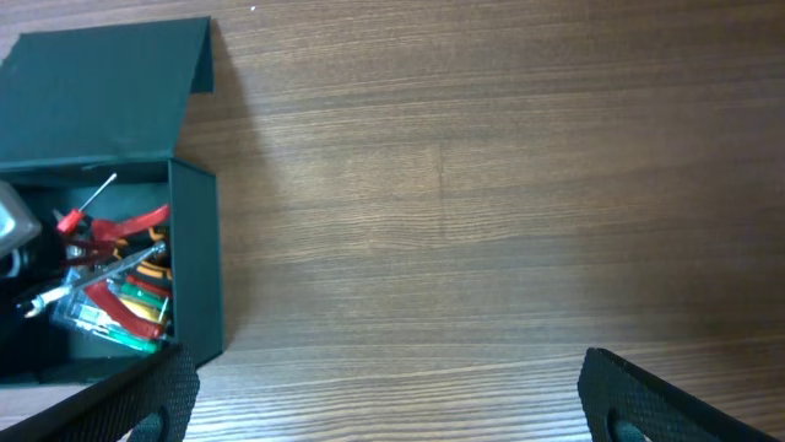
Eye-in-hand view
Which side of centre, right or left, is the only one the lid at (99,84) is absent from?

right

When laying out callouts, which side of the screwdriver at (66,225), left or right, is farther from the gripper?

left

